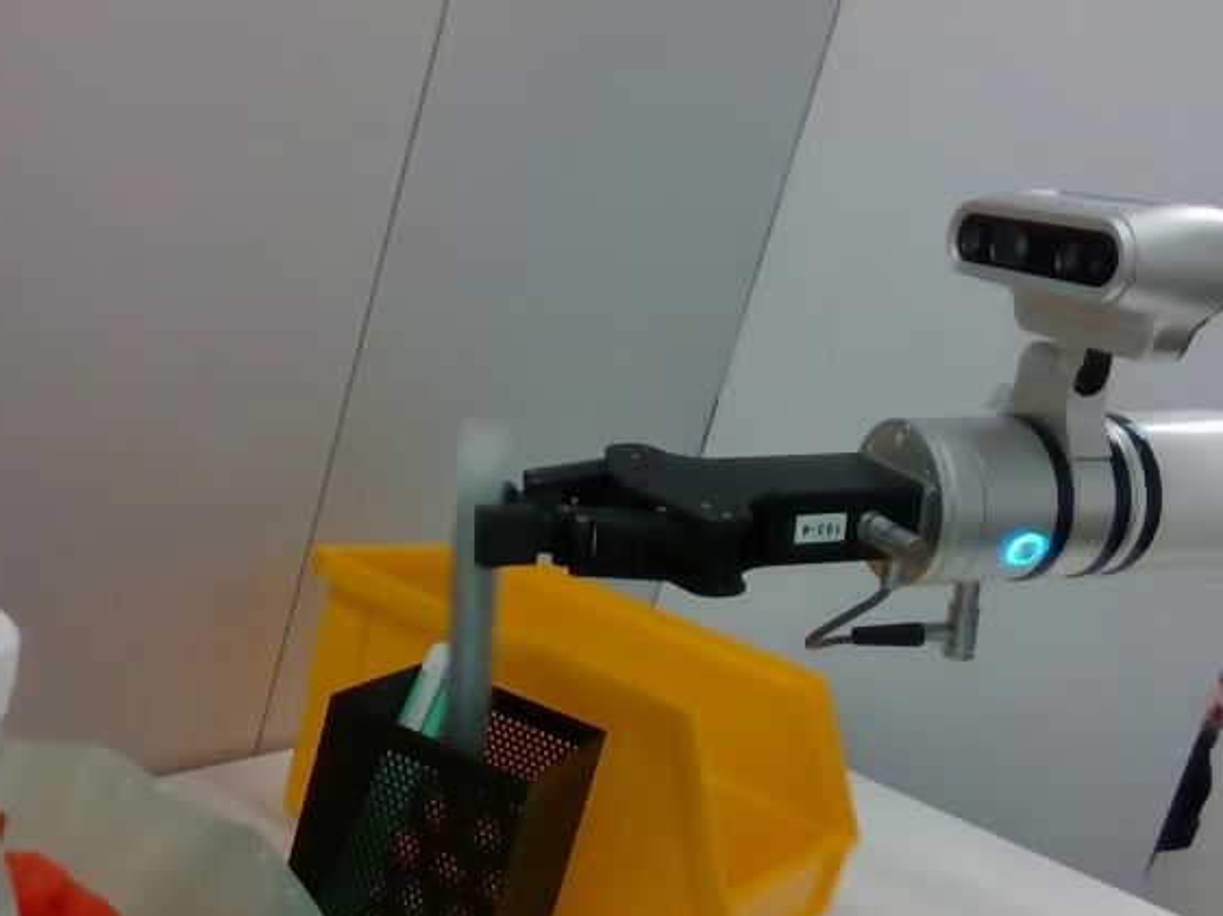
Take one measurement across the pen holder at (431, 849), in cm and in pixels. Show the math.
True size ~ 9.1 cm
Edge pixels: (297, 834), (552, 907)
Apparent size = sqrt((552 - 297)**2 + (907 - 834)**2) = 265 px
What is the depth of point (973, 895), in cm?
71.6
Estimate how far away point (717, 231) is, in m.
0.888
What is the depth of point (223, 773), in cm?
60.2
